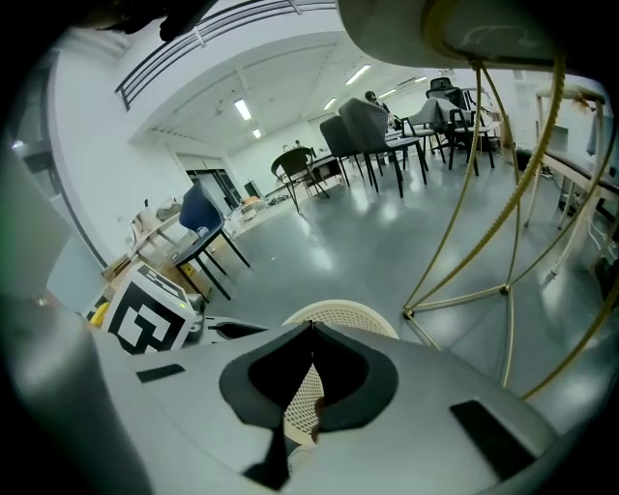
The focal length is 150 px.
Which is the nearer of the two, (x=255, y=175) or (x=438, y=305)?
(x=438, y=305)

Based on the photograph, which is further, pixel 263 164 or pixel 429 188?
pixel 263 164

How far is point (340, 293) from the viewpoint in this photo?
26.02 inches

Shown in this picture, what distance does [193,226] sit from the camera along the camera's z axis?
1.082m

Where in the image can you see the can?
(347, 314)

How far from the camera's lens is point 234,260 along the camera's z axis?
1567 mm

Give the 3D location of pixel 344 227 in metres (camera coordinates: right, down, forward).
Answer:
(0.246, -0.161, 1.107)

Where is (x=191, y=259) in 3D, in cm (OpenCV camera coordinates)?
(-81.6, 7.4, 81.6)

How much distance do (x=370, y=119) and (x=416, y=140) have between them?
0.433 m

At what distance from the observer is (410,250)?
66.7cm

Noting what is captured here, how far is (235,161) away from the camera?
4876 millimetres

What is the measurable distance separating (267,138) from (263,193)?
2.226 meters

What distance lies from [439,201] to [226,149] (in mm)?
6679

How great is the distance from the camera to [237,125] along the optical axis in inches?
140.50

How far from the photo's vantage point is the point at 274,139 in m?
4.873

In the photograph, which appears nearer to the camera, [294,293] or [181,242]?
[294,293]

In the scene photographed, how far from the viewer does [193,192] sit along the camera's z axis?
100.2cm

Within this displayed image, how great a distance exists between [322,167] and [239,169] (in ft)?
14.854
